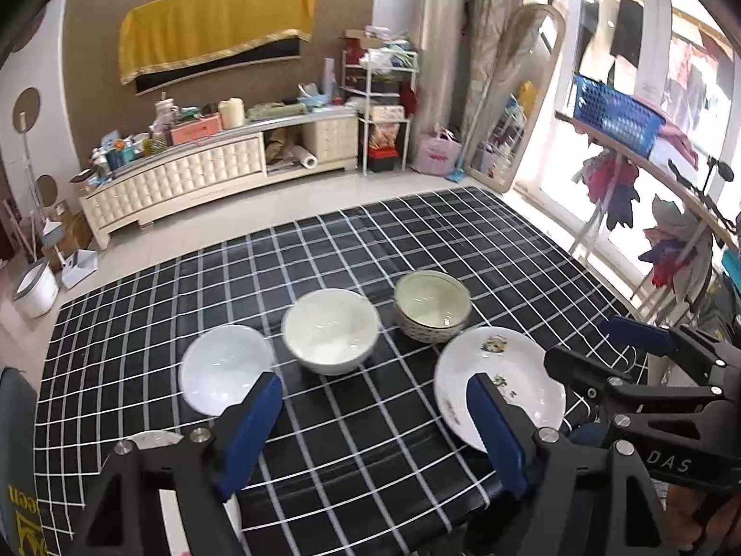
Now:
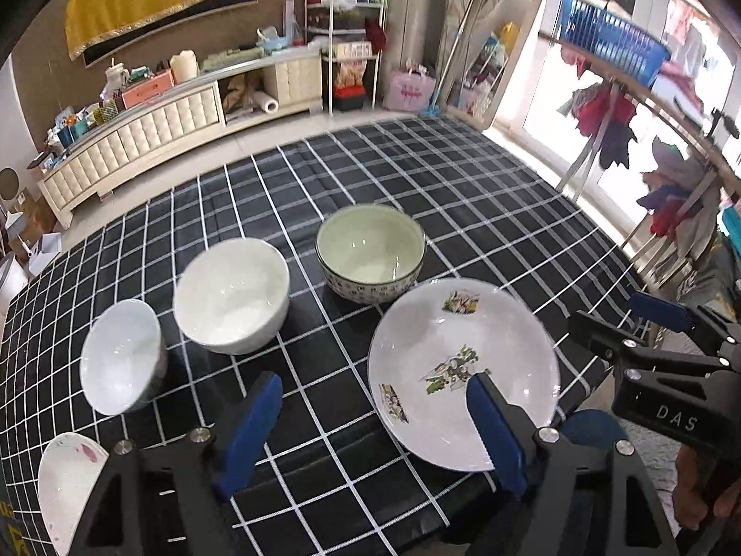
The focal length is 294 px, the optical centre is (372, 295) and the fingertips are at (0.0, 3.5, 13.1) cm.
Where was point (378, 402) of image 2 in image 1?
[442, 412]
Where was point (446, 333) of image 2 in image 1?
[485, 365]
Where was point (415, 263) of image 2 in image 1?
[464, 314]
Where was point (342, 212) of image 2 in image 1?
[409, 275]
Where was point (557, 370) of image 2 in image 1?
[565, 395]
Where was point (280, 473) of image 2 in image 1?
[364, 465]
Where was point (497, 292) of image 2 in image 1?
[521, 337]
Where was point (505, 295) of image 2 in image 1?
[528, 340]
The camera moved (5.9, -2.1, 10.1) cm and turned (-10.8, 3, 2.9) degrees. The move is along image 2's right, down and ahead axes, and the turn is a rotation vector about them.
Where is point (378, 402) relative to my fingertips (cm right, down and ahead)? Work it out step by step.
Same point in image 1: (442, 412)
Lens distortion: too large to triangulate
Depth: about 21.0 cm
Right of the camera: about 0.4 cm
Down from the camera: about 8.0 cm
From the fingertips = (right, down, depth) - fingertips = (0.4, 8.0, 21.0) - (0.0, 3.5, 13.1) = (0.4, 4.5, 7.9) cm
Between the fingers? no
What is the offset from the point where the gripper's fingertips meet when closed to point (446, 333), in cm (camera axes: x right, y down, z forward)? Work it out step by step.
Same point in image 1: (485, 365)
Lens distortion: too large to triangulate
Depth: about 27.5 cm
Right of the camera: about 7.2 cm
Down from the camera: about 3.7 cm
From the fingertips = (right, down, depth) - fingertips = (7.2, 3.7, 27.5) - (0.0, 3.5, 13.1) = (7.2, 0.2, 14.4) cm
Between the fingers? no
